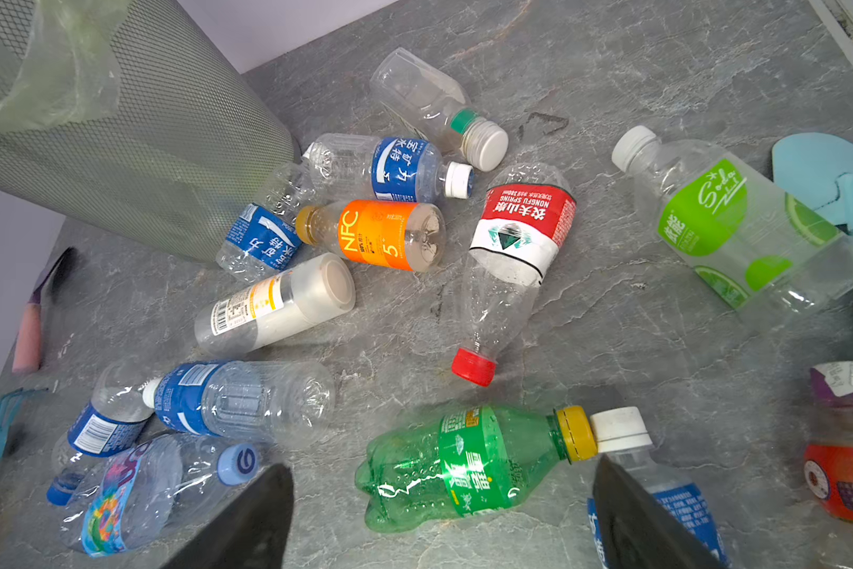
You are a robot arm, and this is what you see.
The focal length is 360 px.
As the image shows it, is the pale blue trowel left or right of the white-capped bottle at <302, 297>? Right.
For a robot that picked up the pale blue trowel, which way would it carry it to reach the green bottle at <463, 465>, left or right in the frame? Left.
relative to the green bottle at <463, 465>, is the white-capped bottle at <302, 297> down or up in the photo Up.
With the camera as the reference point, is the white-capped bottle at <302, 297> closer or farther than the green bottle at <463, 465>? Farther.
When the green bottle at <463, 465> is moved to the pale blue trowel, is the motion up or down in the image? Up.
